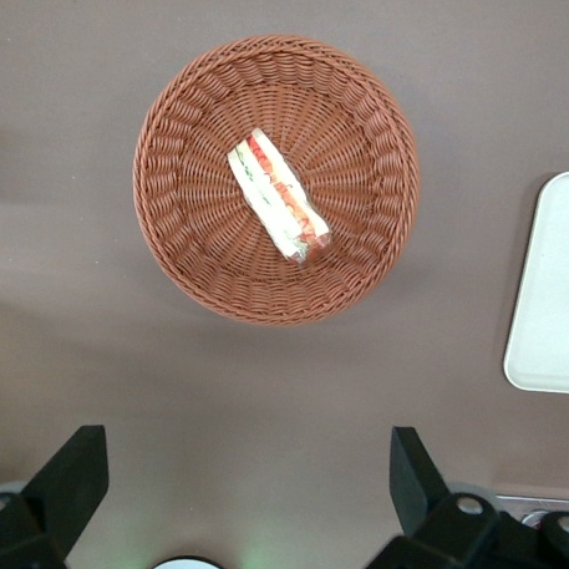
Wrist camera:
Which side of the fingers is the sandwich @ (280, 212) on, and how far over (m)?
Right 0.007 m.

what's the forward distance to the sandwich @ (280, 212) from the fingertips along the tool axis
(1) 0.580 m
(2) 0.312 m
(3) 2.006 m
(4) 1.078 m
2

which way in the cam pic up or down so the jaws face the sandwich @ (280, 212)
(1) up
(2) down
1

